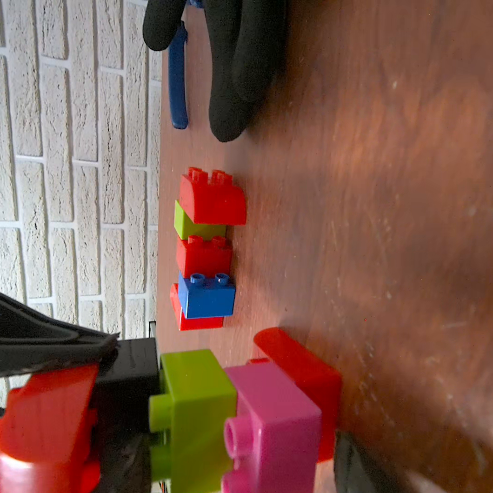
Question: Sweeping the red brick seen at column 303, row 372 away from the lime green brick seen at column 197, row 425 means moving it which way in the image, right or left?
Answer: right

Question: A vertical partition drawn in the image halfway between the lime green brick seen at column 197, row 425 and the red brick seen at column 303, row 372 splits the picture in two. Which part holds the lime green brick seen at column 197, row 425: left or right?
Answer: left

